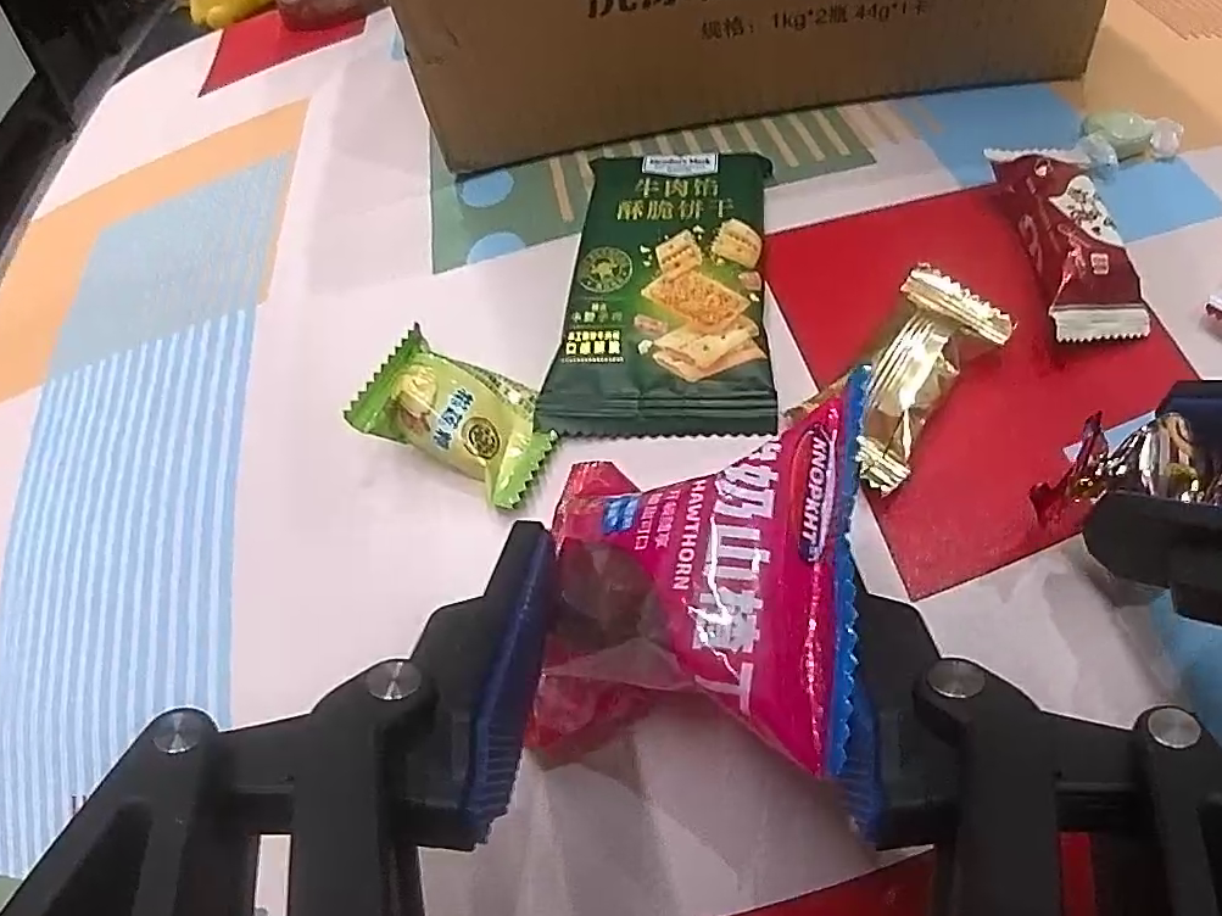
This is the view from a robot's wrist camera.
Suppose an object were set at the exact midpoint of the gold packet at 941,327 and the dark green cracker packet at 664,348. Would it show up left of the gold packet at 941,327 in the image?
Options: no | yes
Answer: yes
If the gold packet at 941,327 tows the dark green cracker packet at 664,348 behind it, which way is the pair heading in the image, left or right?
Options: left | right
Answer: right
